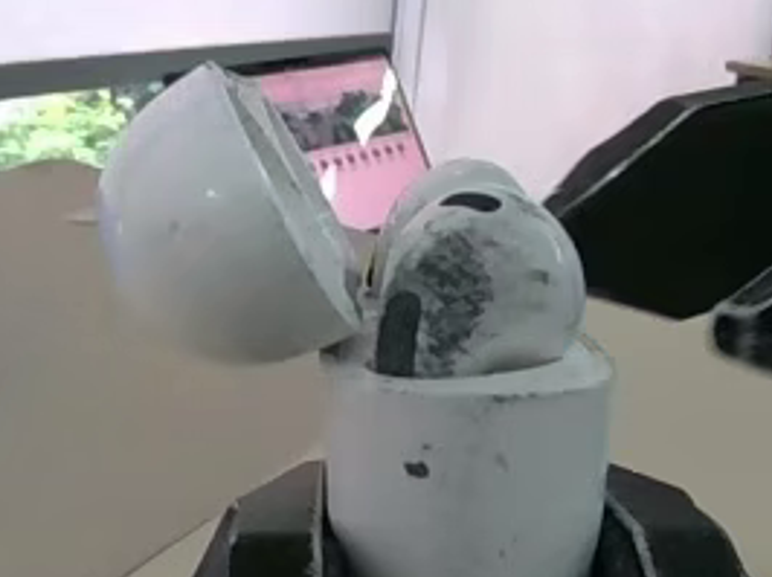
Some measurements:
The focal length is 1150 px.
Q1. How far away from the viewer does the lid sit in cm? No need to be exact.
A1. The camera is 7 centimetres from the lid.

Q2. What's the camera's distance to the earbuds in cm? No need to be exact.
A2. It's about 8 centimetres away.

